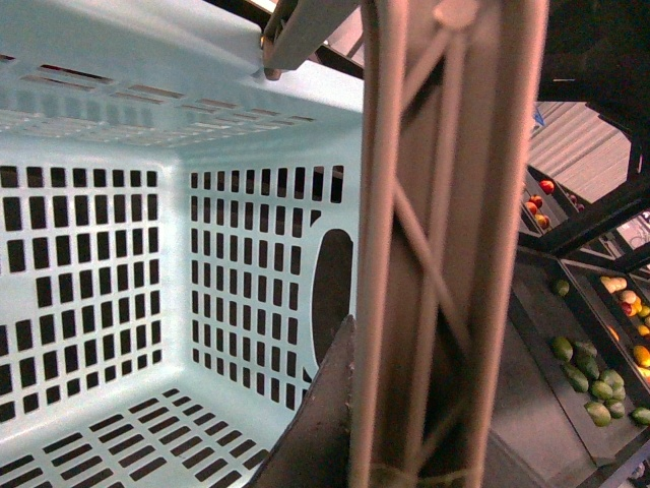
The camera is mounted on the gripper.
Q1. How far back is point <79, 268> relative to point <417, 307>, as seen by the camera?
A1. The gap is 230 mm.

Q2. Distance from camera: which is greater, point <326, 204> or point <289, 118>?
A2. Looks like point <326, 204>.

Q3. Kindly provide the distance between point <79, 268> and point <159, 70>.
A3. 215 mm

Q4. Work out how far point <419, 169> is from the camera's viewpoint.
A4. 67 mm.

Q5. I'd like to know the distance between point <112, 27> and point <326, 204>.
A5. Just about 175 mm.

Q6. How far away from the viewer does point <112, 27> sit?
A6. Its depth is about 111 mm.

